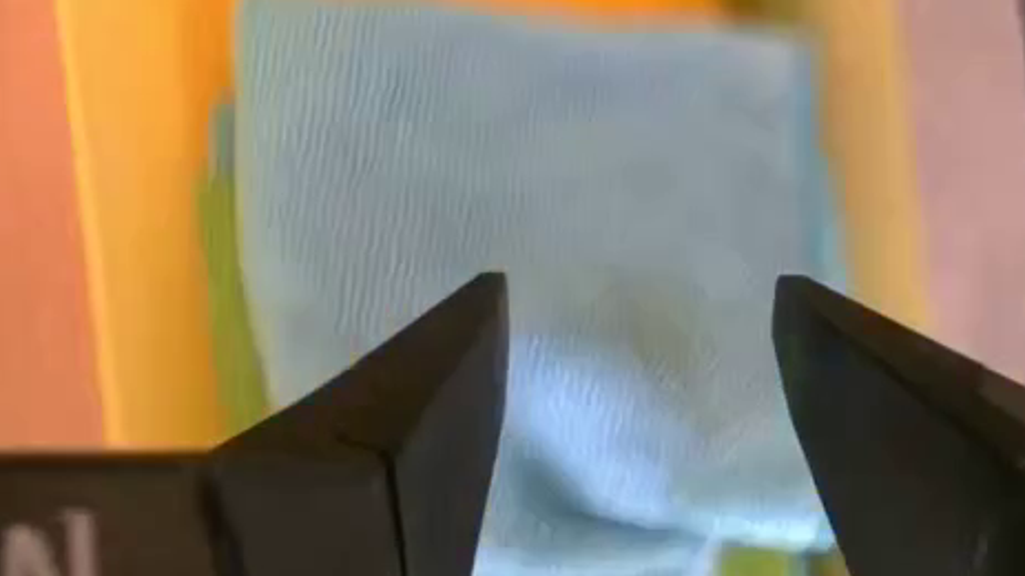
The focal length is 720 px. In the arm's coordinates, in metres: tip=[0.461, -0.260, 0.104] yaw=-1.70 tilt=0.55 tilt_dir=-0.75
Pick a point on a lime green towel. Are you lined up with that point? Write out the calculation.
Lime green towel: pixel (222, 302)
Spot straight below the gripper: (541, 308)
Offset right in the picture ≈ -0.067 m
Offset up in the picture ≈ -0.002 m
Picture right, in the arm's axes = (cos(yaw), sin(yaw)) = (cos(-1.70), sin(-1.70)) = (-0.129, -0.992)
Picture up, in the arm's axes = (-sin(yaw), cos(yaw)) = (0.992, -0.129)
Move = offset right · picture right + offset up · picture up = -0.067 · (-0.129, -0.992) + (-0.002) · (0.992, -0.129) = (0.007, 0.067) m
Target = tip + move = (0.461, -0.260) + (0.007, 0.067) = (0.468, -0.193) m
Distance to move = √(0.007² + 0.067²) = 0.067 m
Lined up (within 0.02 m)? 0.067 ≥ 0.02, so no
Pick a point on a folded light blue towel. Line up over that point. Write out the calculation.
Folded light blue towel: pixel (563, 202)
Spot straight below the gripper: (541, 308)
Offset right in the picture ≈ 0.006 m
Offset up in the picture ≈ 0.022 m
Picture right, in the arm's axes = (cos(yaw), sin(yaw)) = (cos(-1.70), sin(-1.70)) = (-0.129, -0.992)
Picture up, in the arm's axes = (-sin(yaw), cos(yaw)) = (0.992, -0.129)
Move = offset right · picture right + offset up · picture up = 0.006 · (-0.129, -0.992) + 0.022 · (0.992, -0.129) = (0.021, -0.009) m
Target = tip + move = (0.461, -0.260) + (0.021, -0.009) = (0.482, -0.269) m
Distance to move = √(0.021² + (-0.009)²) = 0.023 m
Lined up to begin with (within 0.02 m)? 0.023 ≥ 0.02, so no
